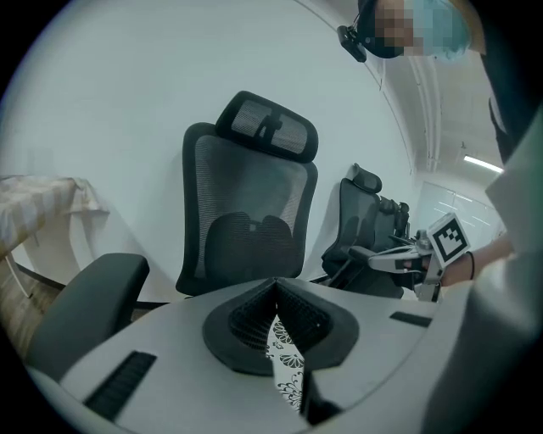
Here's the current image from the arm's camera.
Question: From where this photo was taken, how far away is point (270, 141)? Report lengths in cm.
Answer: ~40.9 centimeters

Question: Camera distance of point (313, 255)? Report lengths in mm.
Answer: ~948 millimeters

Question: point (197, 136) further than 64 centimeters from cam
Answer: no

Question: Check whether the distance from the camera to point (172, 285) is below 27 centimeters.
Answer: no

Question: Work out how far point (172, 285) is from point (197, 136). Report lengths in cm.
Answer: ~66.5 centimeters

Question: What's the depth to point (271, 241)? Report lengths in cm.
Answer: ~44.7 centimeters

